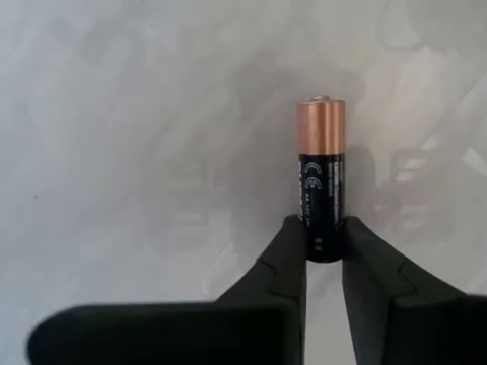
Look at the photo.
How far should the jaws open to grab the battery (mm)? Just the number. 12
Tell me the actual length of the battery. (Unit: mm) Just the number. 46
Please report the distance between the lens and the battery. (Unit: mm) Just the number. 88
